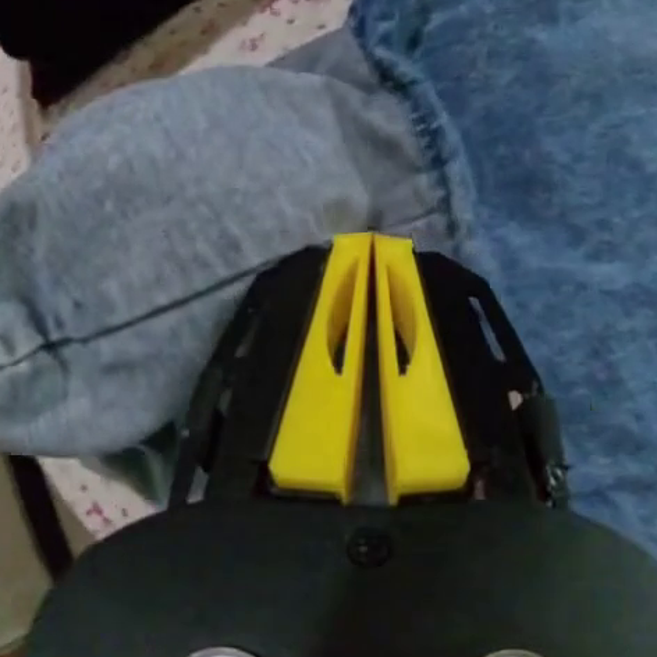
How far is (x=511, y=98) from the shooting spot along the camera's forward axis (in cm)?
16.5

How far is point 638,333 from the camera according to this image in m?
0.140

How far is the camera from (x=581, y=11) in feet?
0.493

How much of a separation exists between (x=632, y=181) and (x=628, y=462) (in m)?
0.132

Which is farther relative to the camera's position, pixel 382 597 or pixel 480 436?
pixel 480 436

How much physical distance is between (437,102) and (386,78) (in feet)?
0.102

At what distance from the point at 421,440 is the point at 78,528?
12.35 inches

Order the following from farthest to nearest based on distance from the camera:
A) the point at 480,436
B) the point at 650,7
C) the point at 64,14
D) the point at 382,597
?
the point at 64,14
the point at 650,7
the point at 480,436
the point at 382,597

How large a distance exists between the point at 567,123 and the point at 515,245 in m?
0.074

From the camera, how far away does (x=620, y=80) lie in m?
0.145

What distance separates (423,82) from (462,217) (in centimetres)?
7.8

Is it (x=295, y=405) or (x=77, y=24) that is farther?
(x=77, y=24)

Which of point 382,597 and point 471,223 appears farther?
point 471,223

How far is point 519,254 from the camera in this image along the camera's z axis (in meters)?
0.163

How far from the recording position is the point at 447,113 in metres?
0.175

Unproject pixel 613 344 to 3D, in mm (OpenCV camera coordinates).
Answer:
(124, 13, 146)

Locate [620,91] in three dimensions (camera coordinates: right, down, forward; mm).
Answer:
(156, -120, 146)

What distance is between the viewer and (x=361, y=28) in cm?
17.5

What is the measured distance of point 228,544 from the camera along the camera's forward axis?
0.179ft

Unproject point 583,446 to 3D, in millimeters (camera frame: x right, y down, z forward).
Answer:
(106, 56, 145)

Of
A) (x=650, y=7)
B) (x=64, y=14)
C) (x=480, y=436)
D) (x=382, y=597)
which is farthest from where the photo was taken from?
(x=64, y=14)

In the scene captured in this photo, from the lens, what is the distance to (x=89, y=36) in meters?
0.227

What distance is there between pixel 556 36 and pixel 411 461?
0.234 metres
